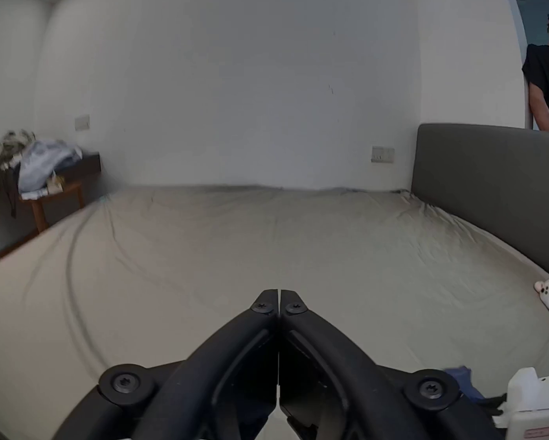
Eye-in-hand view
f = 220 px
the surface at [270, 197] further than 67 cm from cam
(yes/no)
yes
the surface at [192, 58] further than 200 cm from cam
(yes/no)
no
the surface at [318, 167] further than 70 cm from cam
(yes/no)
yes
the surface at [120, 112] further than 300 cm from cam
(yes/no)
no
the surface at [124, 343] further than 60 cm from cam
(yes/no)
no
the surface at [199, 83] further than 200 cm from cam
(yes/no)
no
